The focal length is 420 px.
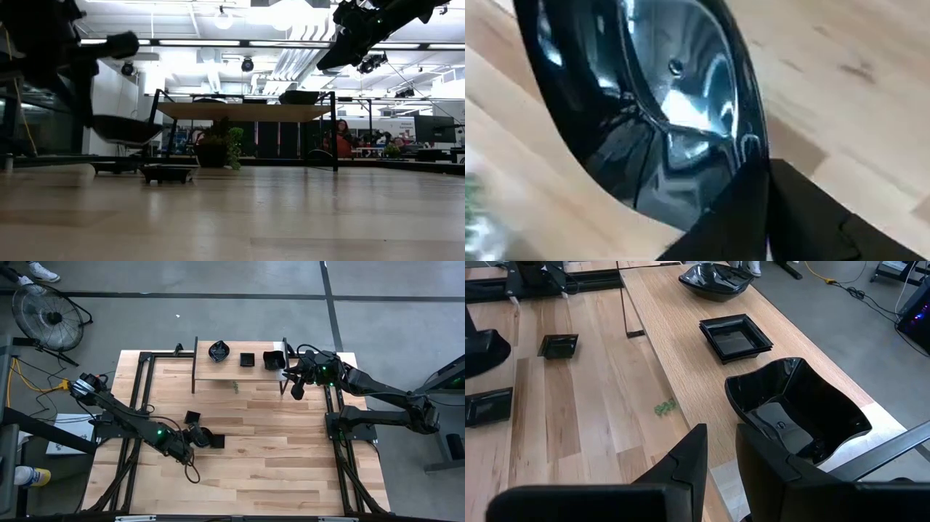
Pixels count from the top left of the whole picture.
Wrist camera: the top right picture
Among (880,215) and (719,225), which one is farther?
(880,215)

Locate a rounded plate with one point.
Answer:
(641, 78)

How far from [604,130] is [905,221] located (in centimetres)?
12.4

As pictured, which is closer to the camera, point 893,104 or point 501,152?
point 893,104

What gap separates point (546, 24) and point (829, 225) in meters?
0.11

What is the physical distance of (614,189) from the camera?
144mm

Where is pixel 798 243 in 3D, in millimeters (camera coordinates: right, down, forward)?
(18, 20, 75)

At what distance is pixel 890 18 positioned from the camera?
13.6cm

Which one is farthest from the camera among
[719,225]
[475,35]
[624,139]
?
[475,35]

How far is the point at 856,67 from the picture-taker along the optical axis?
149 millimetres

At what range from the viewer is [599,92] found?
0.14m

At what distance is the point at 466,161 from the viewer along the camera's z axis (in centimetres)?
33.1

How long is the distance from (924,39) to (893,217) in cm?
7.6

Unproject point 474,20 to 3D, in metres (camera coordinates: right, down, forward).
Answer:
(-0.131, -0.065, 0.254)

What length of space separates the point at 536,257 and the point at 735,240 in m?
0.32

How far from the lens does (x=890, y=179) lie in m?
0.16

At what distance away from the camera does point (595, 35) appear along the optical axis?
0.423ft

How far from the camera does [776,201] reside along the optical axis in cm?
8.6
